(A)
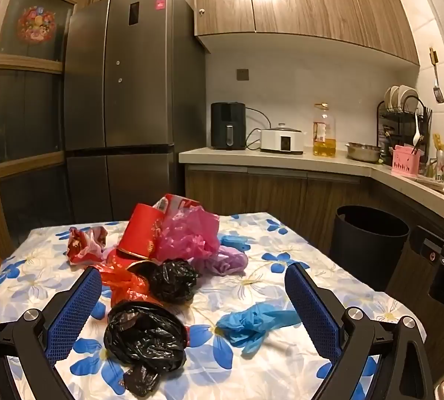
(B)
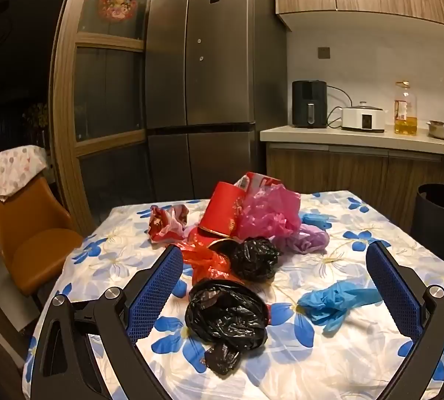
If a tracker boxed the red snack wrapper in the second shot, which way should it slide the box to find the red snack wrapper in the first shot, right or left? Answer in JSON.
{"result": "left"}
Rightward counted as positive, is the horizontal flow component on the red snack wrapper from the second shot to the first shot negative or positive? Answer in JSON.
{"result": "negative"}
